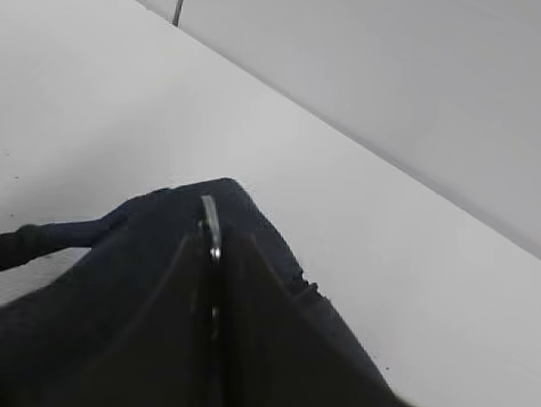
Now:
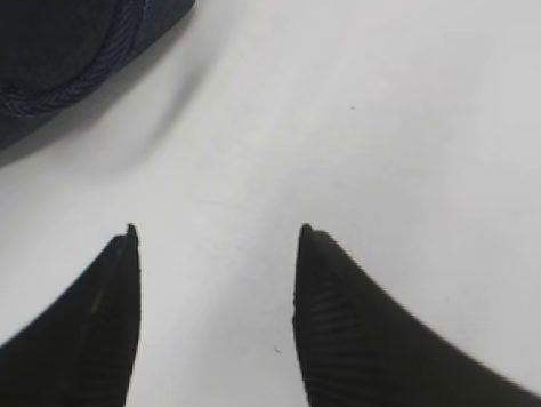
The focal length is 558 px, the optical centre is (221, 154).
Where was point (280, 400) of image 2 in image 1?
out of view
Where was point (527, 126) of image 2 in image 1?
out of view
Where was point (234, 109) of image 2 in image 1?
out of view
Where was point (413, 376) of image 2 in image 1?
on the gripper
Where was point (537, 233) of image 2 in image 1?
out of view
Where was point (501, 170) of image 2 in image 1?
out of view
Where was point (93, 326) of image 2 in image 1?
on the gripper
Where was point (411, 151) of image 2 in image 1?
out of view
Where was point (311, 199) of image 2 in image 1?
out of view
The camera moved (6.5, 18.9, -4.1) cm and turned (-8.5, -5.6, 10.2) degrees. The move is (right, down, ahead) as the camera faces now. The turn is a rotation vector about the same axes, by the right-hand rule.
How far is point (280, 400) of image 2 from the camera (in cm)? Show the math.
Match in image 1: out of view, so can't triangulate
Depth by eye ≈ 26.4 cm
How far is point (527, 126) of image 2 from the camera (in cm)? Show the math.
Match in image 1: out of view, so can't triangulate
Depth by eye ≈ 34.3 cm
